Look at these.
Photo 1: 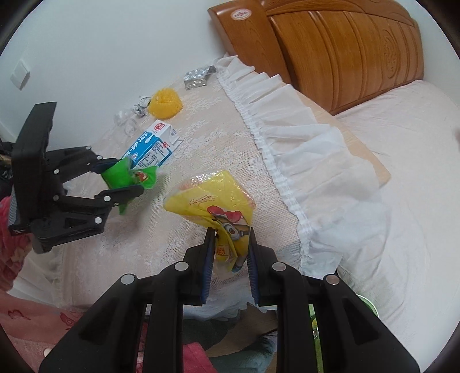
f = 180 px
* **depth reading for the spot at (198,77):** 15 inches
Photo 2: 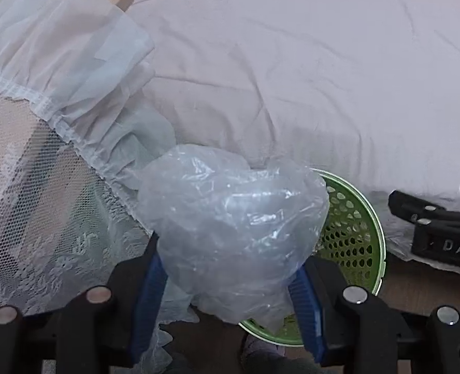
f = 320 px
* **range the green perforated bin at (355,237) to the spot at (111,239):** 16 inches
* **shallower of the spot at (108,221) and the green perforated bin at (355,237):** The spot at (108,221)
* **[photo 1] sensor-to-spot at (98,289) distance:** 8 inches
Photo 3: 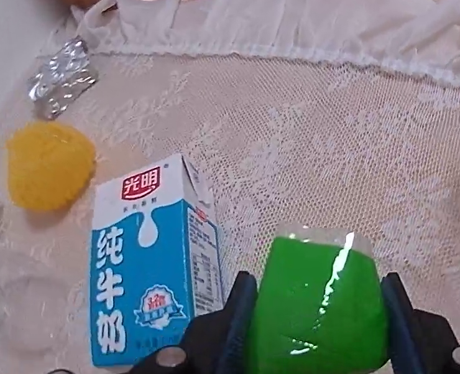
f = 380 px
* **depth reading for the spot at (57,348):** 9 inches
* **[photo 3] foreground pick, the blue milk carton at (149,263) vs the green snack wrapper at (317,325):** The green snack wrapper
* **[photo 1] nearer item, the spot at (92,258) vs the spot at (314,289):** The spot at (314,289)
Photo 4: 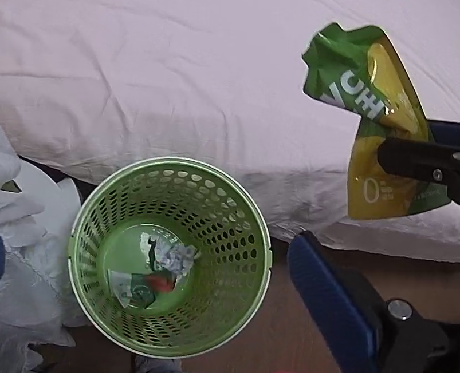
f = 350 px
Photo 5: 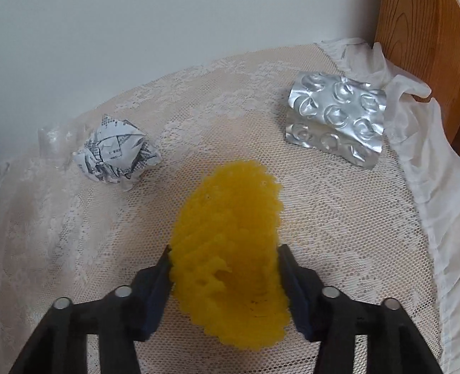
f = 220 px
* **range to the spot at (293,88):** 6 inches
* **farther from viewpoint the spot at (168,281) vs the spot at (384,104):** The spot at (384,104)
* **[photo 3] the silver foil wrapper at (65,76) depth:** 13 inches
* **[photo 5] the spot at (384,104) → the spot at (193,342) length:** 9 inches
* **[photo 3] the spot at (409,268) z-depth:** 6 inches
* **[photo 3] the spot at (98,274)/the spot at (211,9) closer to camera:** The spot at (98,274)
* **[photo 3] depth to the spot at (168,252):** 7 inches
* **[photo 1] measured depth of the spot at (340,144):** 6 inches
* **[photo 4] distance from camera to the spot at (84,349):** 32 inches
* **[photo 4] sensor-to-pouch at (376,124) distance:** 7 inches
